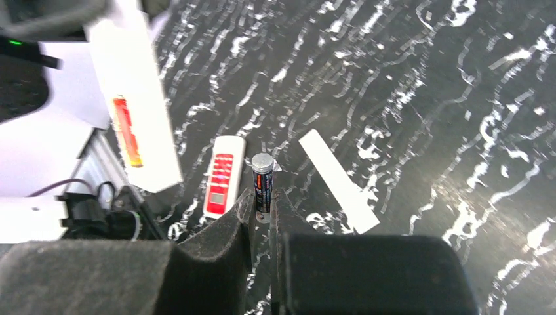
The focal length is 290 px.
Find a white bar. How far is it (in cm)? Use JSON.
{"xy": [364, 221], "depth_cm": 34.5}
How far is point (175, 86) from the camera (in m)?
0.59
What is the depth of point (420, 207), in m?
0.32
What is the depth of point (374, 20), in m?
0.39
